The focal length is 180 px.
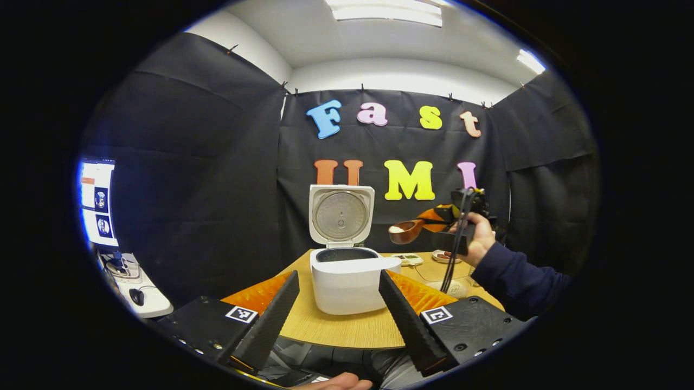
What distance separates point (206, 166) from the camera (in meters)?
0.627

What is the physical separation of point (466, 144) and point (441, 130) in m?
0.239

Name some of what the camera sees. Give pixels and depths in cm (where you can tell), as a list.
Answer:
- wooden table (347, 330)
- wooden spoon (405, 231)
- white rice cooker (351, 280): 33.2 cm
- monitor (97, 200)

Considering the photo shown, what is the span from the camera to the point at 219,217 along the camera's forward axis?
27.76 inches

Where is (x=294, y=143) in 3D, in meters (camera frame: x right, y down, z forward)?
(-0.371, -0.447, 1.159)

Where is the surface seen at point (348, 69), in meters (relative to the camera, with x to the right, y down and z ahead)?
(0.038, -1.855, 1.613)

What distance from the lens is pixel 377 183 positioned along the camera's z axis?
1.148 m

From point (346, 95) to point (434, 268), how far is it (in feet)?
4.861

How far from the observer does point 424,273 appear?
0.632 meters

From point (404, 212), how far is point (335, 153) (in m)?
0.661

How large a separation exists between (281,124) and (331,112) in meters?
0.397

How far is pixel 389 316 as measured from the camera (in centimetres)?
34.4

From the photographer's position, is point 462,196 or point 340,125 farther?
point 340,125

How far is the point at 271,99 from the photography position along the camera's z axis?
98.6 centimetres

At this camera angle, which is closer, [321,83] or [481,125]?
[481,125]

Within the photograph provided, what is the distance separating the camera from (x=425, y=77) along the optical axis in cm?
125.7

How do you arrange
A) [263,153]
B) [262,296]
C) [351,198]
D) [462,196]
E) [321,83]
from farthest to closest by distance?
[321,83]
[263,153]
[351,198]
[462,196]
[262,296]

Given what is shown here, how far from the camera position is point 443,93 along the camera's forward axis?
3.892 ft
